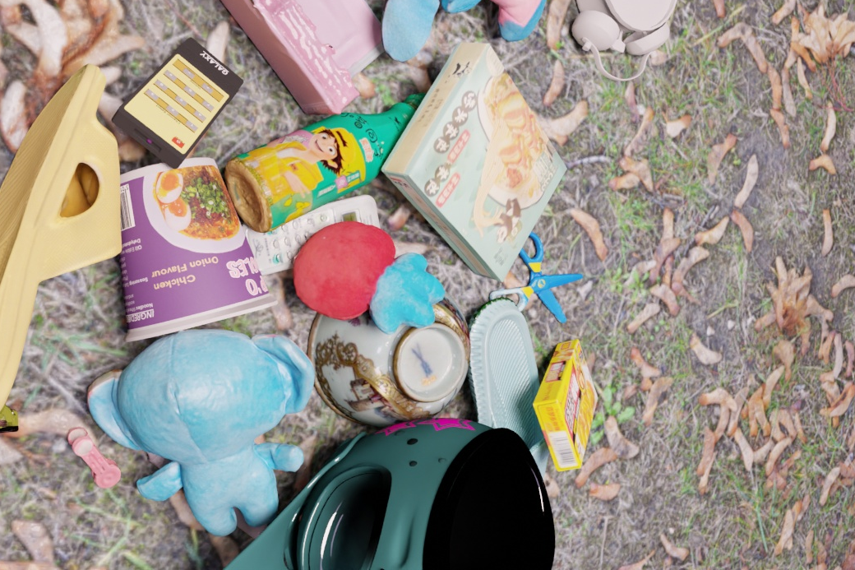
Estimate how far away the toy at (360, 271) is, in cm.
64.9
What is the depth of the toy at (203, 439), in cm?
61.4
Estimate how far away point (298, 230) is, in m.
0.673
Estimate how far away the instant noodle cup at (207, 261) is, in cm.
58.9
